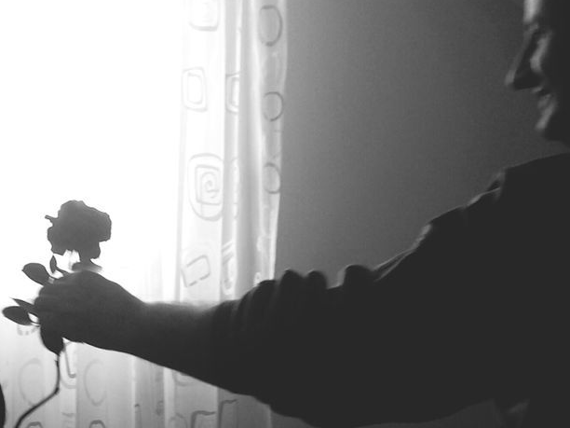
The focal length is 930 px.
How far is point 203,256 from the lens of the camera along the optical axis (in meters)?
2.11

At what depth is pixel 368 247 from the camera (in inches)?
103

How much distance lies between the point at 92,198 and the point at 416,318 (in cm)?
131

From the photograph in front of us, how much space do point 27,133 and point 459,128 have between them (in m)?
1.37

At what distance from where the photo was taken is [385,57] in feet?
8.80

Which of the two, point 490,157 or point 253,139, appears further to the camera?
point 490,157

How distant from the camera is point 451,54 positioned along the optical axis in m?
2.78

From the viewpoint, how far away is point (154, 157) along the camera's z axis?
82.5 inches

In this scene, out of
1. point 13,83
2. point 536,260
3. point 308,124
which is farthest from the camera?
point 308,124

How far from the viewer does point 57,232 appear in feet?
3.29

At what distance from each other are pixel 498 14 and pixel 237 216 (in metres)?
1.15

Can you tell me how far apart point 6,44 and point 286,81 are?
839mm

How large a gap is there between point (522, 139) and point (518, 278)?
218 cm

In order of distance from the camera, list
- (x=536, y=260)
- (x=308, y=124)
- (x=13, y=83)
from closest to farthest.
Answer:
(x=536, y=260) < (x=13, y=83) < (x=308, y=124)

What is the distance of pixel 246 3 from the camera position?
224 centimetres

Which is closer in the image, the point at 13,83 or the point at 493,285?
the point at 493,285

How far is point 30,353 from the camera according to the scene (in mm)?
1930

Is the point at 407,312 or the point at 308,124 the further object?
the point at 308,124

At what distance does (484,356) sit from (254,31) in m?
1.55

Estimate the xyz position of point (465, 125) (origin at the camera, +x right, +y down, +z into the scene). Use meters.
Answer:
(0.53, -0.26, 2.81)

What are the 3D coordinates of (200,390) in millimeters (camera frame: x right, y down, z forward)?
(-191, 400, 2079)

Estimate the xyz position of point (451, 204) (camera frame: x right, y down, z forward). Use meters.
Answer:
(0.49, -0.03, 2.78)

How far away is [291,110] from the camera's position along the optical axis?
256 centimetres
